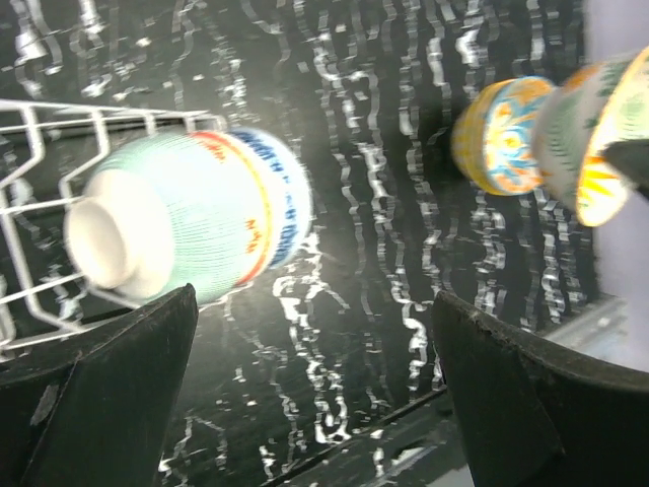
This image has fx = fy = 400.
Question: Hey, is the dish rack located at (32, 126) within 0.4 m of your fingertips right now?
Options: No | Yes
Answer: Yes

